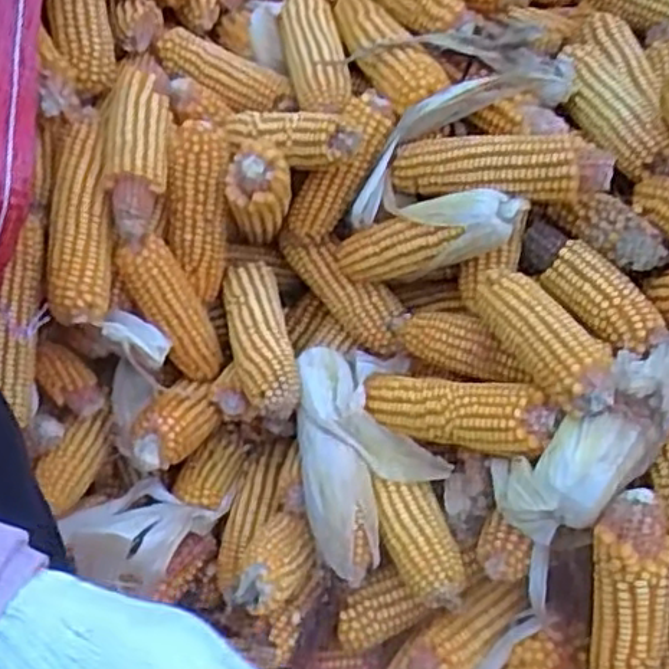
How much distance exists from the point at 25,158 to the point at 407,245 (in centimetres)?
26.3

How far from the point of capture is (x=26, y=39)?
56.3 centimetres

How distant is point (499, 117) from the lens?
64.6 centimetres

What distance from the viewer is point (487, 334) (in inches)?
24.18

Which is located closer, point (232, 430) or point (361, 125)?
point (361, 125)

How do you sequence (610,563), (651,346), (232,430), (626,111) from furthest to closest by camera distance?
(232,430), (626,111), (651,346), (610,563)

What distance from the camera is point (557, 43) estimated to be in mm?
715

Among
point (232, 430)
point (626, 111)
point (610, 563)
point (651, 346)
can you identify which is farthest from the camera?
point (232, 430)

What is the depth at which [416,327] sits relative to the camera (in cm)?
64.7

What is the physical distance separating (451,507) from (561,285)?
6.91 inches

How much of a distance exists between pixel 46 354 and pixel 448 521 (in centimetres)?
32.7

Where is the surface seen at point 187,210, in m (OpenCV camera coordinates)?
(-0.108, -0.090, 0.640)

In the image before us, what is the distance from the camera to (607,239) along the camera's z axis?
0.612 m

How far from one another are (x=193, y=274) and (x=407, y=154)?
0.600 feet

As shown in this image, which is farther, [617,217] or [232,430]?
[232,430]

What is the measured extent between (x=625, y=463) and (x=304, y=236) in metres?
0.291

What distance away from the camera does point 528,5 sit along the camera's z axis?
31.81 inches

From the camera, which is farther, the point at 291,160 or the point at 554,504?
the point at 291,160

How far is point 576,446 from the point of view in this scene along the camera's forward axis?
535 mm

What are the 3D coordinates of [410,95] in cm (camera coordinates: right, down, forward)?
(5.5, -17.1, 63.4)

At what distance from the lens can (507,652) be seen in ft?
1.910

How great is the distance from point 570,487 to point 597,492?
0.016 m

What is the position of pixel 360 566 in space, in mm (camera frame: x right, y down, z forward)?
(18, 160, 593)
